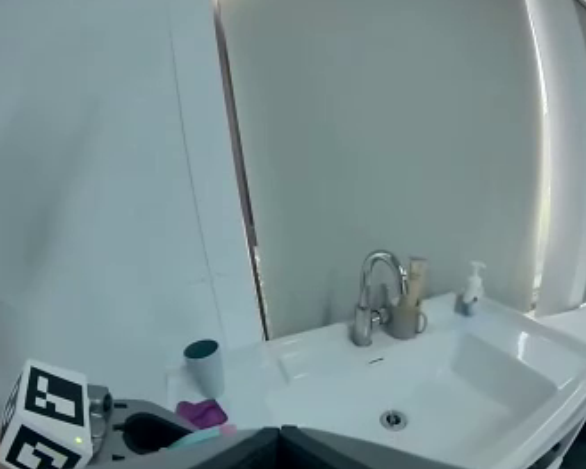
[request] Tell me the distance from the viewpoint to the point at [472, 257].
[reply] I'd estimate 0.975 m.
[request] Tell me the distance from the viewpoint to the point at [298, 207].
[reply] I'd estimate 0.770 m.
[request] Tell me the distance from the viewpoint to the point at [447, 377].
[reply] I'd estimate 0.625 m.
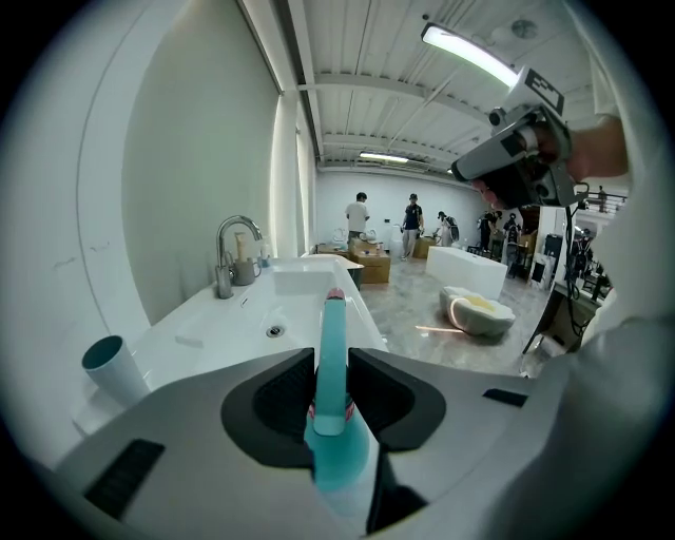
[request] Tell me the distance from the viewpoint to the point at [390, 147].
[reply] I'd estimate 2.807 m.
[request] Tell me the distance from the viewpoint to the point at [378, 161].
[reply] I'd estimate 3.758 m.
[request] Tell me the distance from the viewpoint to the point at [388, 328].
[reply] I'd estimate 1.502 m.
